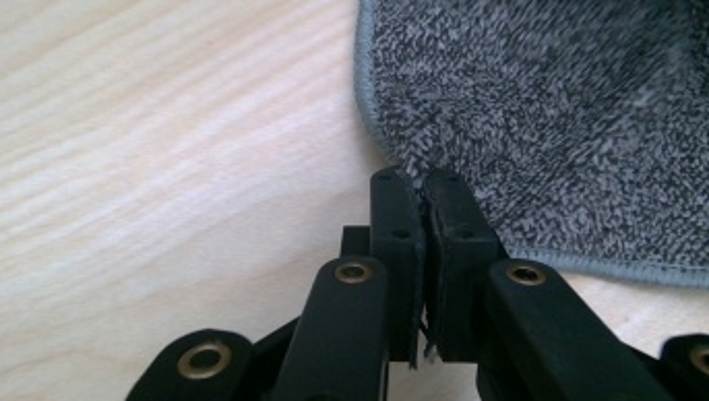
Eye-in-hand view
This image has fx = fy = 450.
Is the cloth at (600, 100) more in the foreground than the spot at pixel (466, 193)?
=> No
